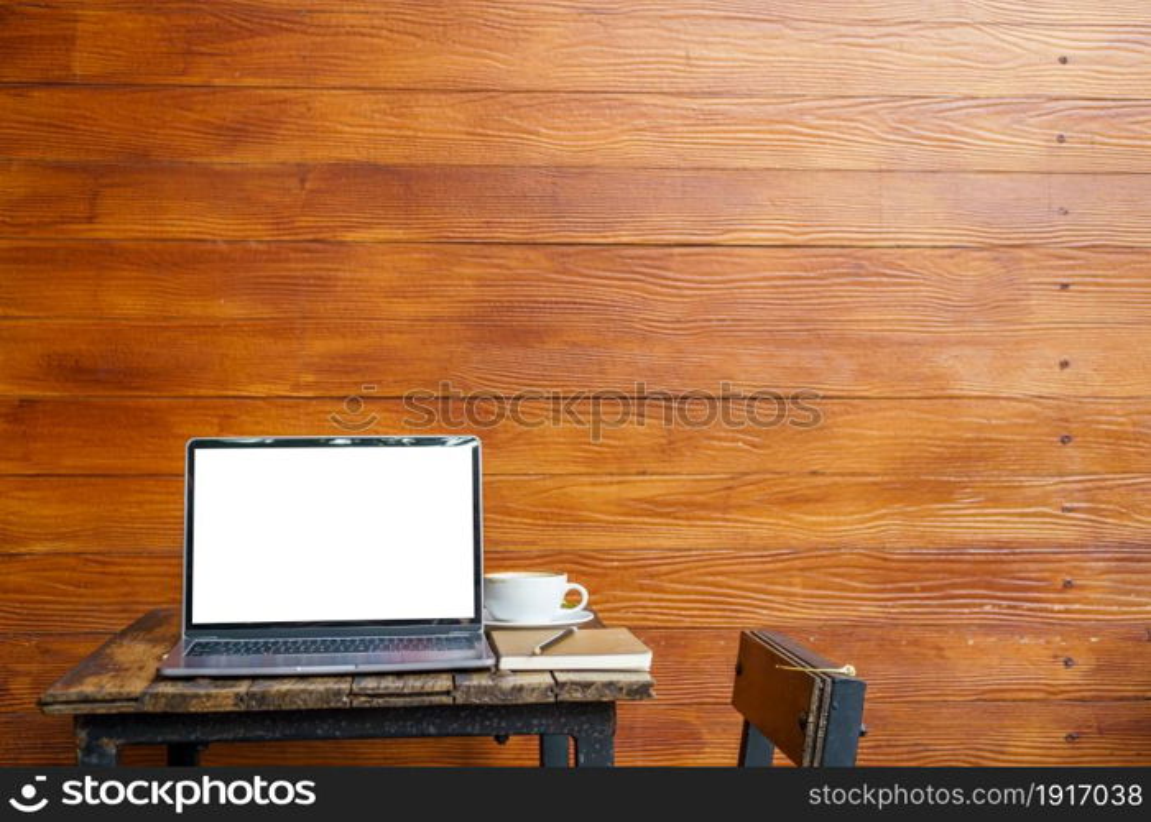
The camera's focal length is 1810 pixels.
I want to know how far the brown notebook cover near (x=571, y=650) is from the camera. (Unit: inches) 66.7 in
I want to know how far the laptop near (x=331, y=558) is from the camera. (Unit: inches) 72.9 in
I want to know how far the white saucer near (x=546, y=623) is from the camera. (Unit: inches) 73.8 in
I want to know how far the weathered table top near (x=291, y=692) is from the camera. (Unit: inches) 63.2 in
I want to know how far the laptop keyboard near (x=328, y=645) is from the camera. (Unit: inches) 69.9 in
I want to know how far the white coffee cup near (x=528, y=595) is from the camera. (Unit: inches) 73.9 in
